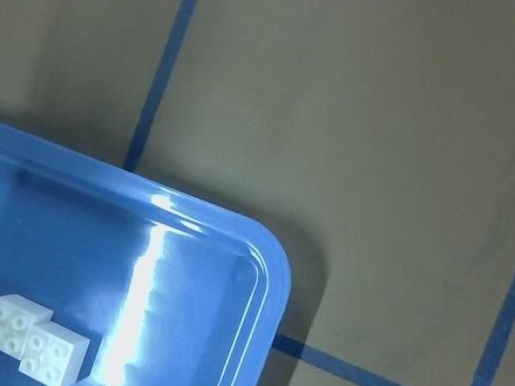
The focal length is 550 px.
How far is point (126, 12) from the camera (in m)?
0.354
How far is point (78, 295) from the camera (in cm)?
36.2
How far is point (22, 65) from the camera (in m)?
0.373
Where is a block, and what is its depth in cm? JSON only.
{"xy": [54, 349], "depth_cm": 34.3}
